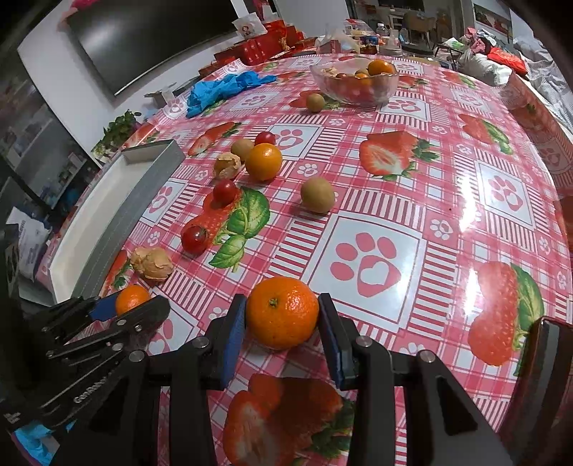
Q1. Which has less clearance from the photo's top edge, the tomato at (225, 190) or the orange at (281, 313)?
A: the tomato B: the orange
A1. A

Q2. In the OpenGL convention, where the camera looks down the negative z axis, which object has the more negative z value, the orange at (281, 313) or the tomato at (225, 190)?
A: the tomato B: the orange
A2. A

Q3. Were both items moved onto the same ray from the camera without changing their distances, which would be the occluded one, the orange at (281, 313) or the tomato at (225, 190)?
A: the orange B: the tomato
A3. B

